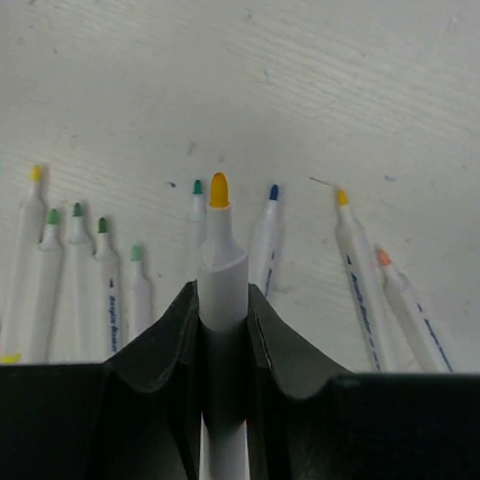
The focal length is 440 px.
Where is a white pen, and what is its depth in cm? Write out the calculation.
Location: (427, 345)
Edge pixels: (396, 318), (426, 303)
Apparent span = sqrt((426 - 396)**2 + (318 - 303)**2) = 34 px
Real span ~ 1.7 cm
Distance from the camera = focal length * real span / apparent span = 440 * 1.7 / 34 = 22.0 cm
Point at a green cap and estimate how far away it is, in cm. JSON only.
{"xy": [137, 251], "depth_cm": 22.5}
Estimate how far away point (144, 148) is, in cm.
21.5
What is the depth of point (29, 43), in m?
0.21
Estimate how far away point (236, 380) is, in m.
0.11
